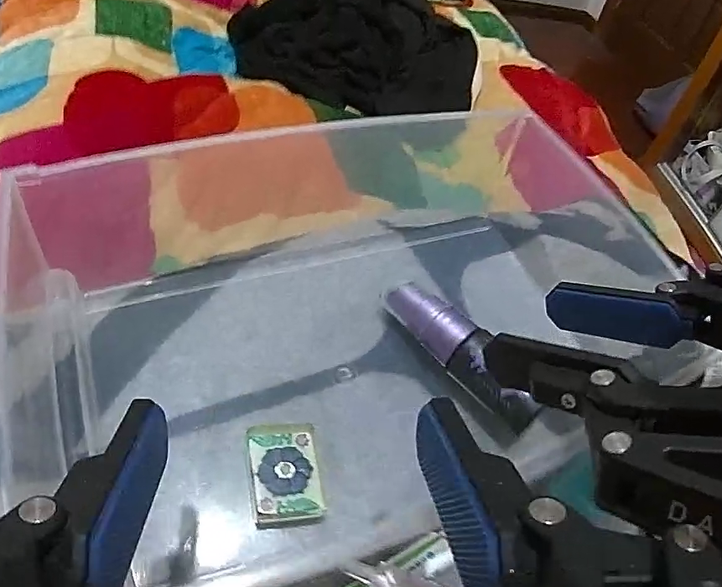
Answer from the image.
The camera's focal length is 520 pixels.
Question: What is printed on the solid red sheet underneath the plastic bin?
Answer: The sheet is multicoloured, not solid red.

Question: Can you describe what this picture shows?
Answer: Black and blue gripper fingers reach over a clear plastic container holding a couple of small items, set on brightly coloured fabric.

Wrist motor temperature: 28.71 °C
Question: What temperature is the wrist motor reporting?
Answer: 28.71 °C

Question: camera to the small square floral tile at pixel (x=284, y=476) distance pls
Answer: It's roughly 7 inches from the lens.

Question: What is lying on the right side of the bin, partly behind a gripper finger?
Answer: It is a cylindrical bottle or tube with a shiny purple top and a dark body.

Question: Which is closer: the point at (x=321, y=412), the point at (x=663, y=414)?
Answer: The point at (x=663, y=414) is closest.

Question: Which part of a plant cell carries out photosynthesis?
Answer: The chloroplast

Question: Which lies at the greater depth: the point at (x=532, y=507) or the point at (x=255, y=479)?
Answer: The point at (x=255, y=479) lies farther out.

